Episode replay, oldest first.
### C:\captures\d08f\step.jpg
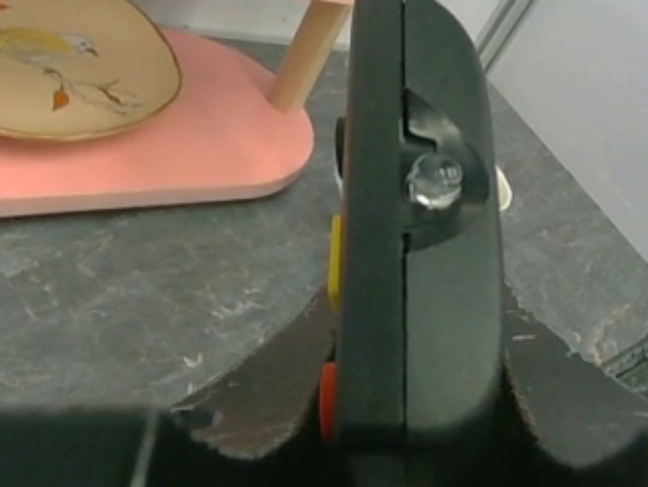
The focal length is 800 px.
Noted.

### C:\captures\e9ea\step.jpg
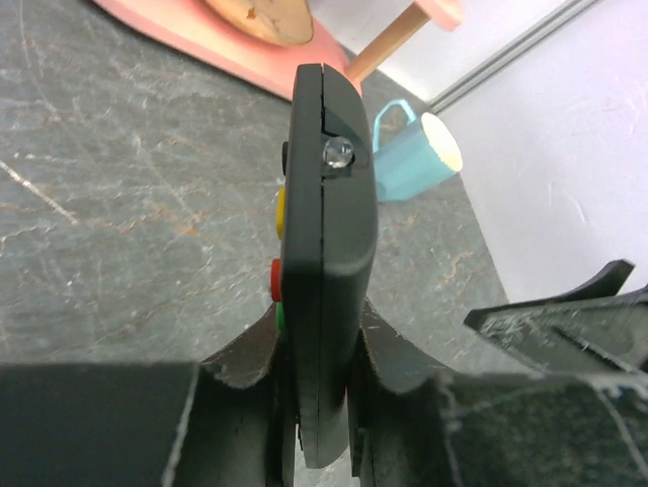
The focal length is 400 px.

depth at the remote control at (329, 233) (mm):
57
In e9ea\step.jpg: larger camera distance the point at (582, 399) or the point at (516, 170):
point at (516, 170)
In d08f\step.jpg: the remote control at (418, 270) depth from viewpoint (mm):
80
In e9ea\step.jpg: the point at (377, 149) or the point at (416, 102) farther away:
point at (416, 102)
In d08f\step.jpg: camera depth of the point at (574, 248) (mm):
749
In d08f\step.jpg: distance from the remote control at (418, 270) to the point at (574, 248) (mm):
708
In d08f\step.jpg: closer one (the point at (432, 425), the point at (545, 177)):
point at (432, 425)
